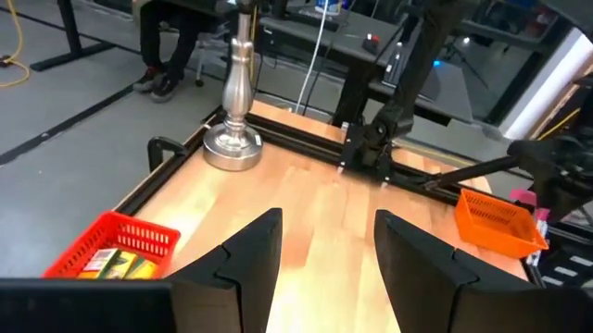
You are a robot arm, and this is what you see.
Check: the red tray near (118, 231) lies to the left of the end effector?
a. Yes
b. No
a.
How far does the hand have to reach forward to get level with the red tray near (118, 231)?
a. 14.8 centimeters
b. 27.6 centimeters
b.
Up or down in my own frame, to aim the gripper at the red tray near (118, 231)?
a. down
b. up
a.
